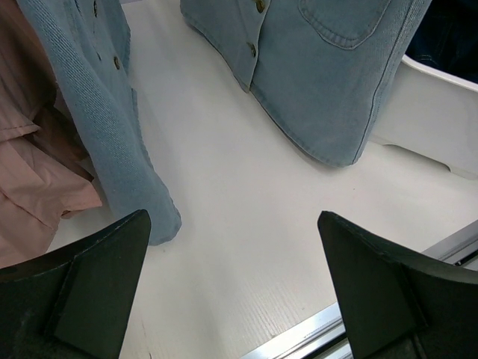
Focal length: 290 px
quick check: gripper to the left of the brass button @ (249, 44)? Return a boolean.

True

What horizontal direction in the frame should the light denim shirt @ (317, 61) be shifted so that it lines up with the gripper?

Left.

